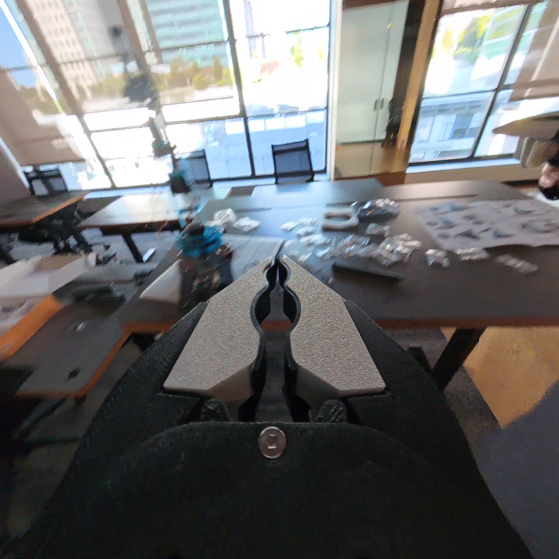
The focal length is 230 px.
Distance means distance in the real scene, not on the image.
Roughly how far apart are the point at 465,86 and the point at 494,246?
12.845 ft

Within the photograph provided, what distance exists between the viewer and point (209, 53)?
2.96m

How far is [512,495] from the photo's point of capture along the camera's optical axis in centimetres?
23.8

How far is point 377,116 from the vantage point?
9.071 feet

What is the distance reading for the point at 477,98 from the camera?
10.264 ft

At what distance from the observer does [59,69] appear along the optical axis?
3.10m

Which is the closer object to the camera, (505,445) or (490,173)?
(505,445)

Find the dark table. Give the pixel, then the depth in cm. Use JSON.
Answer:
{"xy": [423, 290], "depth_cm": 50.4}

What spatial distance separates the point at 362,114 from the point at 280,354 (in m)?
2.89

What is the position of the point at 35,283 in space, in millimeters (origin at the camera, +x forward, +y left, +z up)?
(1193, 1239, -21)

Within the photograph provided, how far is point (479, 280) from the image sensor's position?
50.9 centimetres

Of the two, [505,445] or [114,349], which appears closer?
[505,445]

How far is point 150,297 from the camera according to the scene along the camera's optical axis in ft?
1.84

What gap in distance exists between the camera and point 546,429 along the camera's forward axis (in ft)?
0.80

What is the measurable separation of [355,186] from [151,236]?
2733mm

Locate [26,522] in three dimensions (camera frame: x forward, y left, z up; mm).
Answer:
(1042, 1126, -1081)

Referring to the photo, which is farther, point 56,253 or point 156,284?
point 56,253

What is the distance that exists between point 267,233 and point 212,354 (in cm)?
71.6
